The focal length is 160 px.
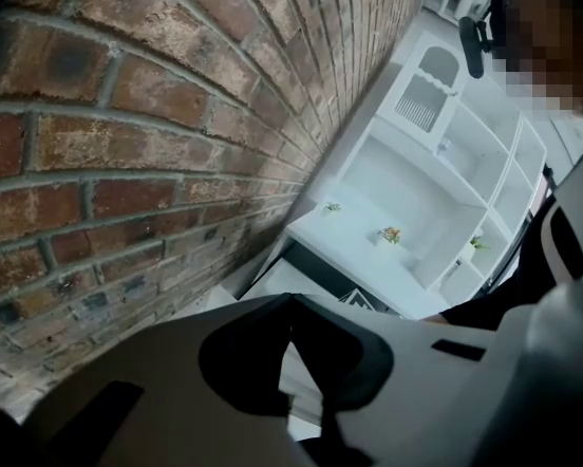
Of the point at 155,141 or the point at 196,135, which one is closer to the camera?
the point at 155,141

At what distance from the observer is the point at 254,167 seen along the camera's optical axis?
328 millimetres

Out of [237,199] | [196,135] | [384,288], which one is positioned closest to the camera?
[196,135]

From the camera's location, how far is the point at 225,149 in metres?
0.222

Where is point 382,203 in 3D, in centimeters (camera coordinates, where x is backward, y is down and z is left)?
(-86.3, -17.1, -54.3)

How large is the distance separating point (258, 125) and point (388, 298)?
0.505 metres

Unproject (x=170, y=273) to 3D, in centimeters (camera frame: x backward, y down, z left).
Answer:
(-29.1, 9.0, 25.7)

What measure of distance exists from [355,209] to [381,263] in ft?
1.329

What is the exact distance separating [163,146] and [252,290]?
31.6 cm

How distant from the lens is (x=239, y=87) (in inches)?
6.18

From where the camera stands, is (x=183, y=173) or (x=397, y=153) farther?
(x=397, y=153)

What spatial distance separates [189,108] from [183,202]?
138 mm

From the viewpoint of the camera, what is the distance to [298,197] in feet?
2.944

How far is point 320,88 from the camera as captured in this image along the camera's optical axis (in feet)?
1.021

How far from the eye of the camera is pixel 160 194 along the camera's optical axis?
17.0 centimetres

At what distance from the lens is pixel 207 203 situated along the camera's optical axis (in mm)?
270

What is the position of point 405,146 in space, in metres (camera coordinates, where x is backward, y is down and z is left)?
(-0.606, -0.407, -0.550)

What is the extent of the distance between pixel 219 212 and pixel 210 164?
12.9cm

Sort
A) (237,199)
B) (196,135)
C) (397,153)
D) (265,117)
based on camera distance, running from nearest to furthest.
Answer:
(196,135)
(265,117)
(237,199)
(397,153)

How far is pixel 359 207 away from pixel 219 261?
80.8 centimetres

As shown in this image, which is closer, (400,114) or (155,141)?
(155,141)

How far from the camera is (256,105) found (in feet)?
0.672

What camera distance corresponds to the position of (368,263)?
527 mm
